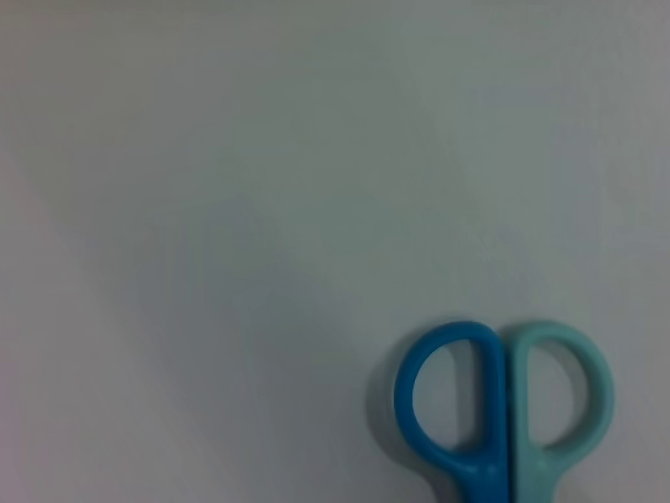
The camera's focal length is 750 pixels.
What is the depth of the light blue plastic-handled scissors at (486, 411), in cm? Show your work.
Real size: about 5.4 cm
Endpoints: (395, 411), (612, 411)
Apparent size = 612 - 395 = 217 px
Depth = focal length * real size / apparent size = 750 * 5.4 / 217 = 18.7 cm
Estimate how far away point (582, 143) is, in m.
0.193
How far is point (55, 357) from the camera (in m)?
0.184
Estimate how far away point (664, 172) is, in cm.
19.3
